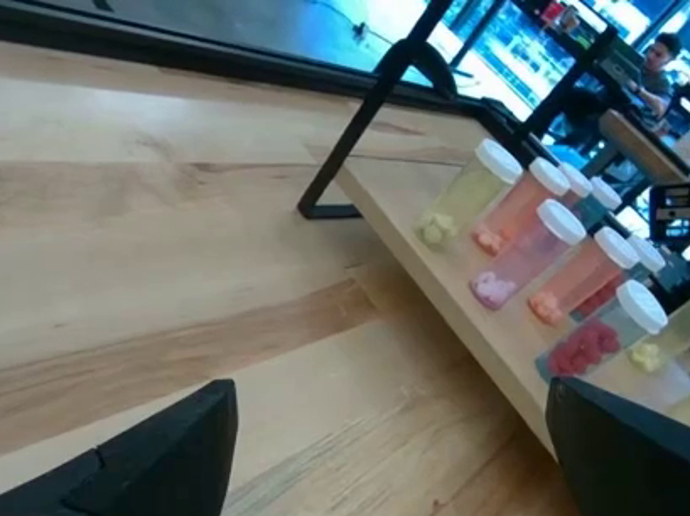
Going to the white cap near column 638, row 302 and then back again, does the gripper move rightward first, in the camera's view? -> Yes.
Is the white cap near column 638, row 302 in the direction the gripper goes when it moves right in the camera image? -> Yes.
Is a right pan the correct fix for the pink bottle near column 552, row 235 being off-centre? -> Yes.
